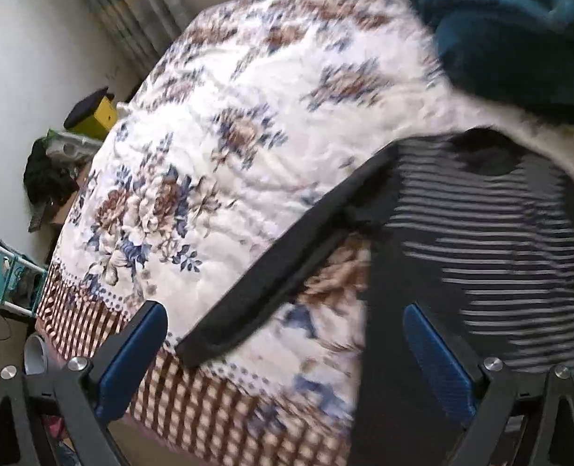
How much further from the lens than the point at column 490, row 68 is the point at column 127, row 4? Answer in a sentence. The camera's distance to the point at column 127, row 4 is greater than its distance to the point at column 490, row 68 by 84.7 cm.
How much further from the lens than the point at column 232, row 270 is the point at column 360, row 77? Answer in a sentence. The camera's distance to the point at column 360, row 77 is greater than its distance to the point at column 232, row 270 by 13.8 cm.
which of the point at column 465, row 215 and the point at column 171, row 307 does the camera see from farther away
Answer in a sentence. Between the point at column 465, row 215 and the point at column 171, row 307, the object deeper in the scene is the point at column 171, row 307.
